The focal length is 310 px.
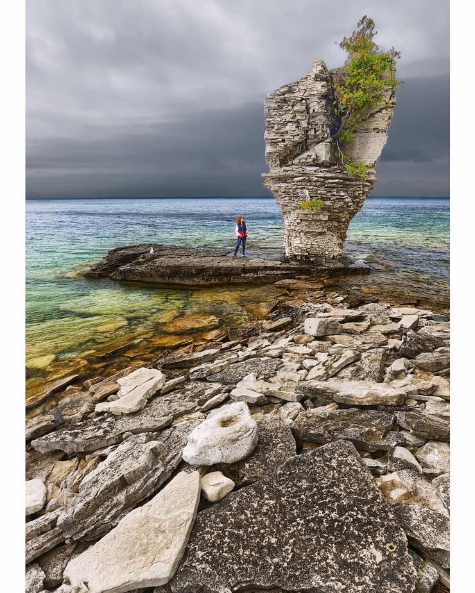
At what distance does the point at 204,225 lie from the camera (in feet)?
121

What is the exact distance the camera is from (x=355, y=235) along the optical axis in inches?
1080

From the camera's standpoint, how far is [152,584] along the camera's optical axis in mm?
1791

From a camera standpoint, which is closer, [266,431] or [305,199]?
[266,431]

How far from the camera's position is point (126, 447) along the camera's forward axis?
9.55ft

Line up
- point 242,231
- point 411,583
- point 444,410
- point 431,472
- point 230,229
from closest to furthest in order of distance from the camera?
point 411,583
point 431,472
point 444,410
point 242,231
point 230,229

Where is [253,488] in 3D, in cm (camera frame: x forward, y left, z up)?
(223, -11, -138)

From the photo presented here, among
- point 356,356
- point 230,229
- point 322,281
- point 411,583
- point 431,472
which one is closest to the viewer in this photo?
point 411,583

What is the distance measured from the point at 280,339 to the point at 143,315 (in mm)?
4461

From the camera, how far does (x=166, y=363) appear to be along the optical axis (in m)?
5.49

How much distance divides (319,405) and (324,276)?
1022 centimetres

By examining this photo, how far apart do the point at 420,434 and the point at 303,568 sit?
161 cm

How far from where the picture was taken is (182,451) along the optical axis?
8.77 feet

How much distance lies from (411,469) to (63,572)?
101 inches

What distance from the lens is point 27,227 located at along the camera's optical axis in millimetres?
25875

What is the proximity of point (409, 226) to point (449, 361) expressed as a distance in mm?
34759

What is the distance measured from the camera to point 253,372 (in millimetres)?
4164

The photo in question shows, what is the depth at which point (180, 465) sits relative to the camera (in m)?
2.63

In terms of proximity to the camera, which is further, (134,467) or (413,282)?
(413,282)

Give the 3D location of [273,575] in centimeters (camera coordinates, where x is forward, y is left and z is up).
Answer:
(180, -20, -160)

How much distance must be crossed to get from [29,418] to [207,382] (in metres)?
2.48

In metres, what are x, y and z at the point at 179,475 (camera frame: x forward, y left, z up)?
(2.48, 0.46, -1.42)

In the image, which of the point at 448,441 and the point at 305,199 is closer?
the point at 448,441
